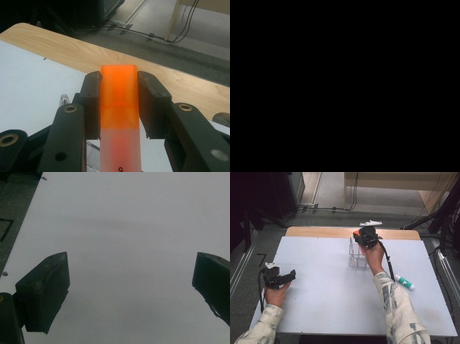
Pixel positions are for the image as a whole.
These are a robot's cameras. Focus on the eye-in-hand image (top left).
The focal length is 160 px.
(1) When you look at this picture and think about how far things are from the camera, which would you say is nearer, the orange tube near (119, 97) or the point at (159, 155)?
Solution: orange tube near (119, 97)
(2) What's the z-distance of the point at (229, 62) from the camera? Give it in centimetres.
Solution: 132.7
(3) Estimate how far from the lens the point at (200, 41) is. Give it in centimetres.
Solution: 150.2
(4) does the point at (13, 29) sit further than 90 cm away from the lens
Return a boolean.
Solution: false
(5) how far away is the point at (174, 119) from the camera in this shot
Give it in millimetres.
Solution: 69
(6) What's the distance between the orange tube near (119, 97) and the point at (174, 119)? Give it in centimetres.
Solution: 3.2
